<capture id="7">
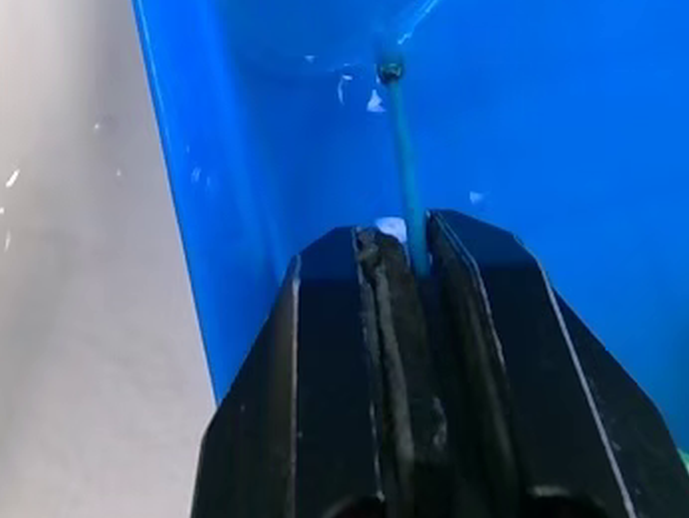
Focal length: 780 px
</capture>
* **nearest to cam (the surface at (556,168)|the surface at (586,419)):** the surface at (586,419)
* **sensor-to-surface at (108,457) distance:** 17 centimetres
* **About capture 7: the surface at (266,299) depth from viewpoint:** 10 centimetres
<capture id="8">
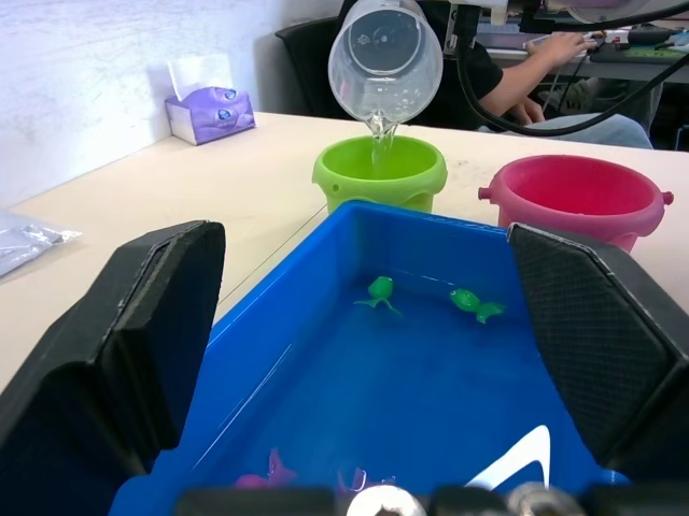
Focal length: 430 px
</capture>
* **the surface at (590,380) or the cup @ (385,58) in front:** the surface at (590,380)
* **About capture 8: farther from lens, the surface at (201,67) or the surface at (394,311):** the surface at (201,67)
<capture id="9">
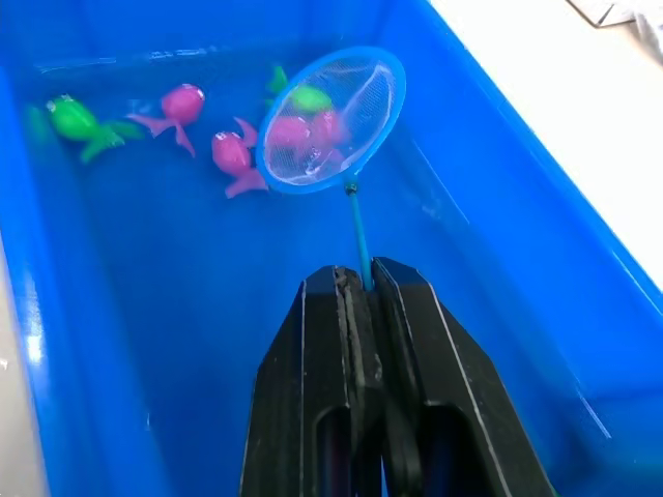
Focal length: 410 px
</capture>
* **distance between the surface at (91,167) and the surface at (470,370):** 19 centimetres
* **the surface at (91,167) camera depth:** 19 centimetres
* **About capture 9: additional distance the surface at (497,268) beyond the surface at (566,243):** 3 centimetres
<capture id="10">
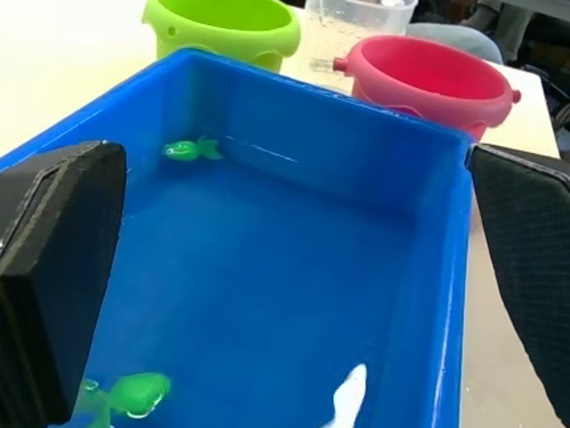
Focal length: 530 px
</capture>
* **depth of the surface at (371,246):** 32 centimetres
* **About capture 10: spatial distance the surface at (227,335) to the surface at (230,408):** 4 centimetres
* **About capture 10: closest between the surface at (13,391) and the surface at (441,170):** the surface at (13,391)
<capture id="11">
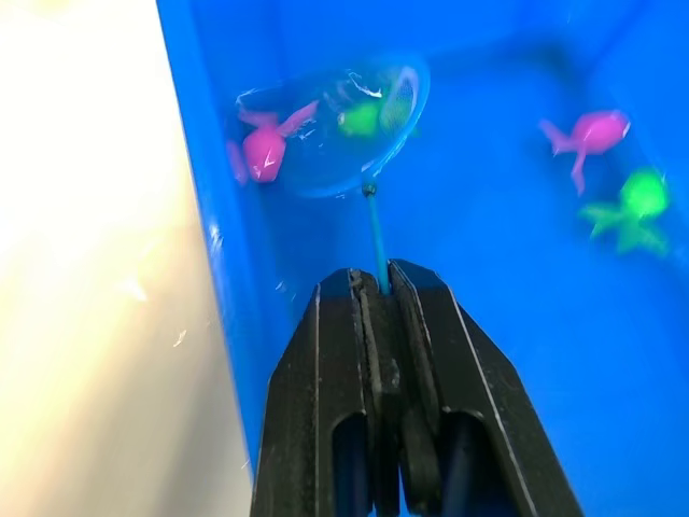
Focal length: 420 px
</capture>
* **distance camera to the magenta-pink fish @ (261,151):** 18 centimetres
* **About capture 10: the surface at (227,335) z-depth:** 25 centimetres
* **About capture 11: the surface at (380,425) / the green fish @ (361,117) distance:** 14 centimetres
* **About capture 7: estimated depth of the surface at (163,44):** 10 centimetres
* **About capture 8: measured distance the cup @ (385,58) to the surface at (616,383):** 38 centimetres
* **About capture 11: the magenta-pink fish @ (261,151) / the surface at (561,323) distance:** 14 centimetres
